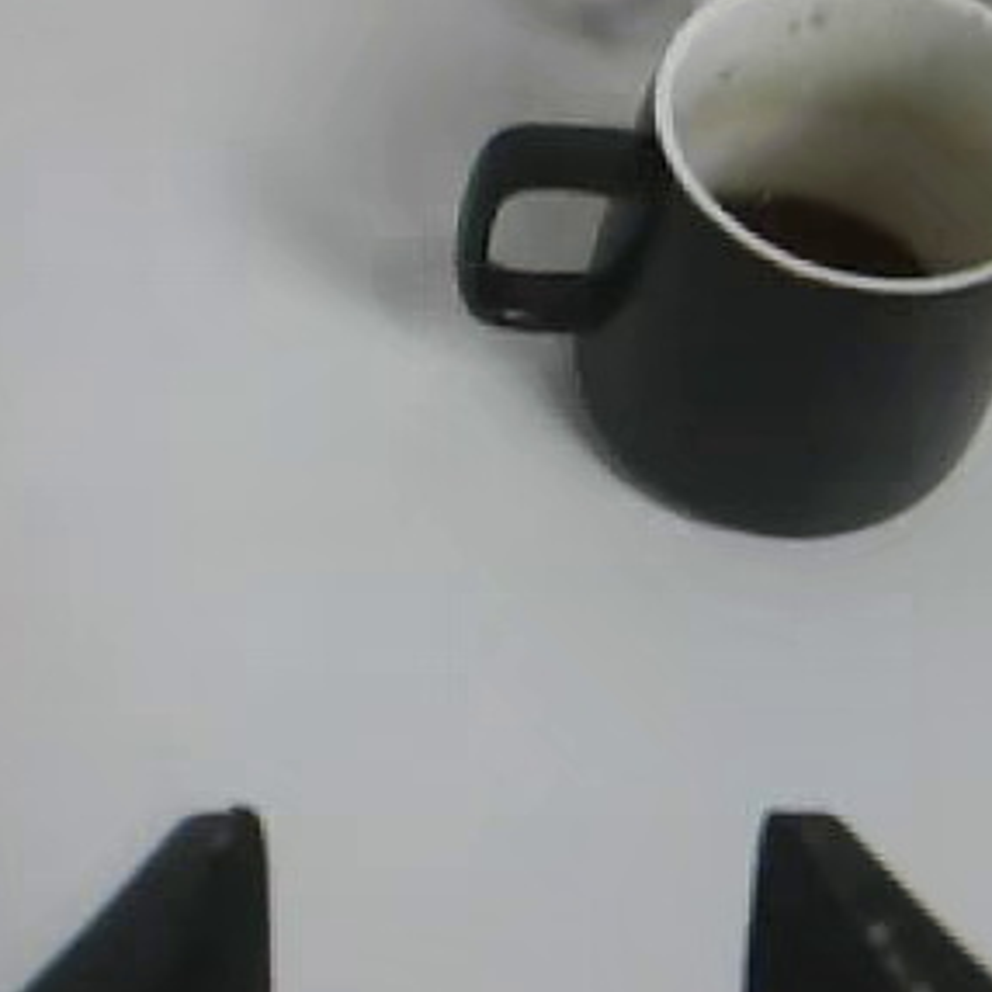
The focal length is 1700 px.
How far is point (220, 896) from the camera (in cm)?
10.1
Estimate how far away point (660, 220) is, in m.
0.314
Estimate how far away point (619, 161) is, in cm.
32.0
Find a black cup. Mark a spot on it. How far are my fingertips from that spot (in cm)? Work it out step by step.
Where the fingertips would meet: pixel (507, 983), depth ≈ 12.0 cm
Black cup: pixel (789, 397), depth ≈ 32.7 cm
Forward = object depth - fingertip depth = 32.7 - 12.0 = 20.7 cm
Right of the fingertips ≈ 5.9 cm
Down from the fingertips ≈ -5.1 cm
Distance = sqrt(forward^2 + right^2 + down^2) = sqrt(20.7^2 + 5.9^2 + (-5.1)^2) = 22.1 cm
